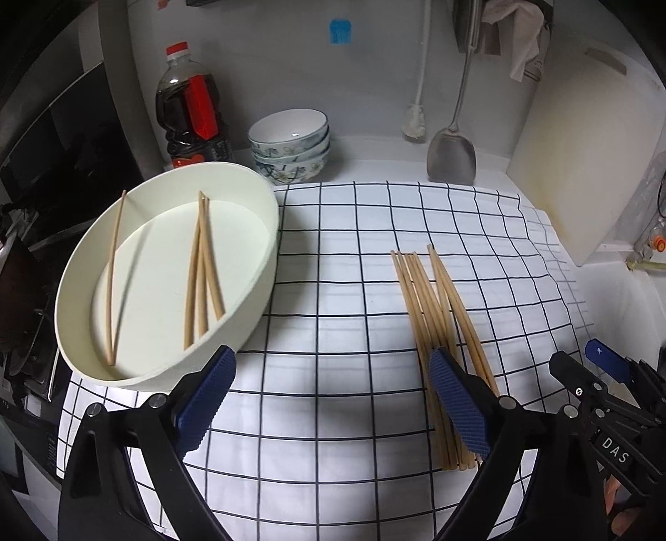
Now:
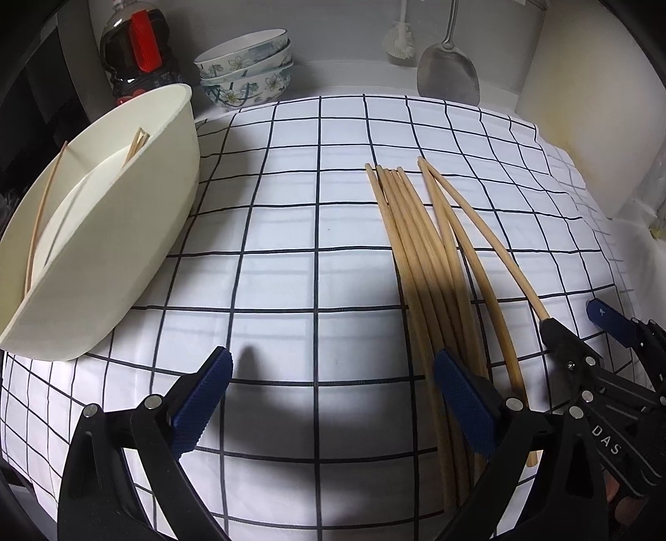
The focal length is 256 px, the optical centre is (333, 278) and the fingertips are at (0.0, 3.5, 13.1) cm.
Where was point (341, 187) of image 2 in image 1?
[374, 269]
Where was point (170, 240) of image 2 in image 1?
[256, 300]
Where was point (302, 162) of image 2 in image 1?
[347, 245]
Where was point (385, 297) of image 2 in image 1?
[404, 345]
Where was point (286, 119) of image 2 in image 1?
[330, 204]
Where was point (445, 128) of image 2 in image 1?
[447, 211]
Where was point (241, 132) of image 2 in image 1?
[295, 212]
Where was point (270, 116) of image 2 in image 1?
[317, 199]
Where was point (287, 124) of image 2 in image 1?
[331, 208]
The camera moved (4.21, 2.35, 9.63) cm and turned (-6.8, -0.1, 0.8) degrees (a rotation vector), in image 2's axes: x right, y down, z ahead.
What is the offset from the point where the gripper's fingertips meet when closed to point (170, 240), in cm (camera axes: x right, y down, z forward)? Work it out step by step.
In image 1: (256, 300)
Lens distortion: too large to triangulate
Estimated depth ≈ 14.0 cm
Right of the camera ≈ -10.6 cm
Down from the camera ≈ -2.4 cm
From the fingertips = (right, down, depth) − fingertips = (-10.6, -2.4, 14.0) − (0.0, 3.5, 13.1) = (-10.6, -5.9, 0.9) cm
Would closing now pinch that exact spot? no
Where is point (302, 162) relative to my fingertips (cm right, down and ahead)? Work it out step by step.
In image 1: (347, 245)
Lens distortion: too large to triangulate
Estimated depth ≈ 19.7 cm
Right of the camera ≈ -2.5 cm
Down from the camera ≈ -9.6 cm
From the fingertips = (right, down, depth) − fingertips = (-2.5, -9.6, 19.7) − (0.0, 3.5, 13.1) = (-2.5, -13.1, 6.6) cm
Would closing now pinch that exact spot? no
